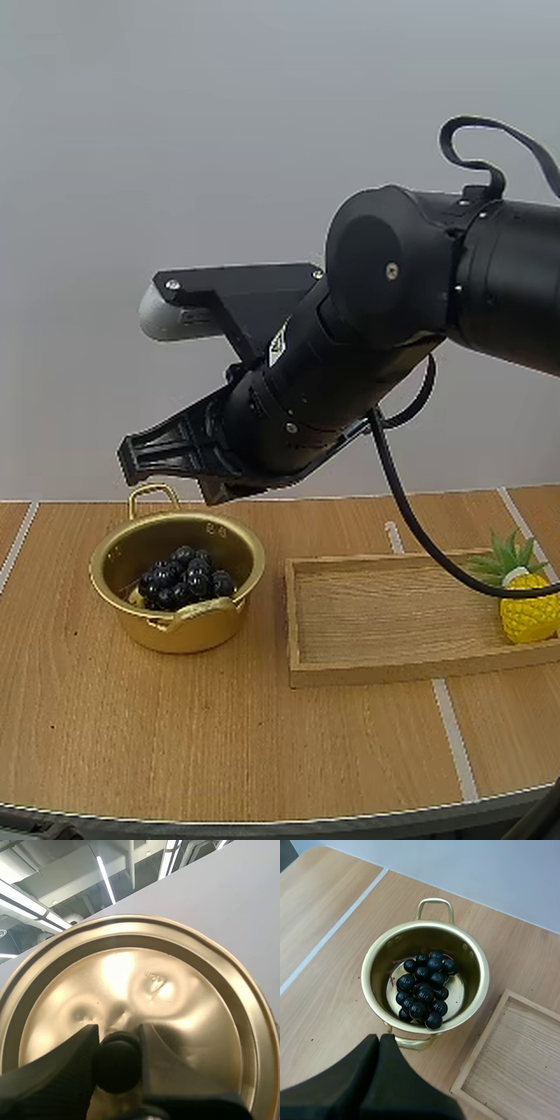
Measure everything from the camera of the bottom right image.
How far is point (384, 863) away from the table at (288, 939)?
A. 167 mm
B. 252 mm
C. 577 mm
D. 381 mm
B.
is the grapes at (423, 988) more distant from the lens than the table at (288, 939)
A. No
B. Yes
A.
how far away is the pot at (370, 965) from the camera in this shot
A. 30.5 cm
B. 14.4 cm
A.
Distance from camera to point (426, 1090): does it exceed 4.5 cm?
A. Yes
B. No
A.
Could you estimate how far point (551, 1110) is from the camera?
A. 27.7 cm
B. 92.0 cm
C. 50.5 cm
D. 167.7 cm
A.
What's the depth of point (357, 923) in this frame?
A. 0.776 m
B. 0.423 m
B.
